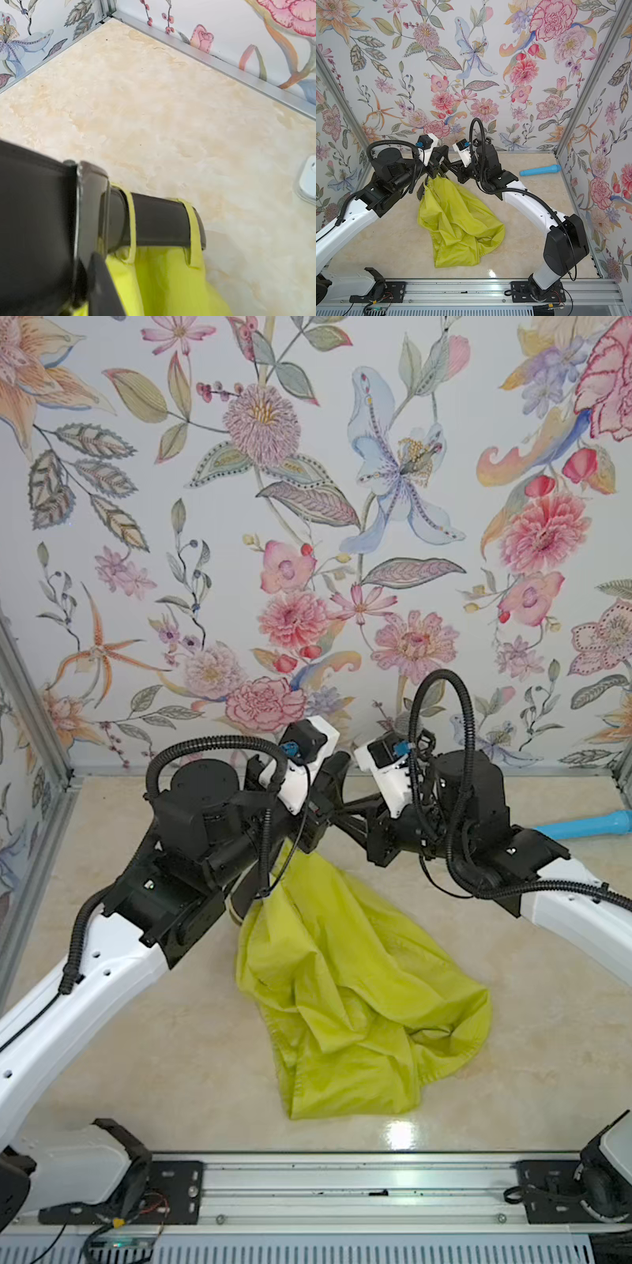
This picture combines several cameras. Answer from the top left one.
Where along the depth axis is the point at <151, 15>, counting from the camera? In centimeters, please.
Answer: About 66.7 centimeters.
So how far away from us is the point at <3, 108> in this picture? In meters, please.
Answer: 0.557 meters, roughly.
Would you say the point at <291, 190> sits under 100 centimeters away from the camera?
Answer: yep
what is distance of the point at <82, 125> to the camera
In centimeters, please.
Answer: Looks like 52.0 centimeters.
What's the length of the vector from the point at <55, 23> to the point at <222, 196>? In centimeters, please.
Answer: Estimated: 52.3 centimeters.
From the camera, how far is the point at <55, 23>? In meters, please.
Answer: It's 0.678 meters away.
